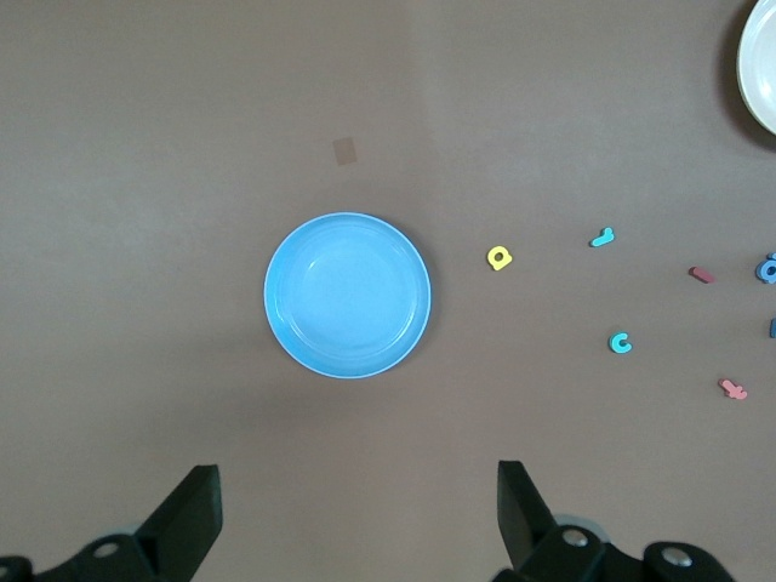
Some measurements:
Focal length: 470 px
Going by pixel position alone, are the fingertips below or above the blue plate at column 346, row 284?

Below

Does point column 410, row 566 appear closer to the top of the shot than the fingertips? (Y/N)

N

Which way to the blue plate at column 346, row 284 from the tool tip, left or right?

Left

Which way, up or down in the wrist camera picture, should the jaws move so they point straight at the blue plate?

Up

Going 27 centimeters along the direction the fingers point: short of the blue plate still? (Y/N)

Y

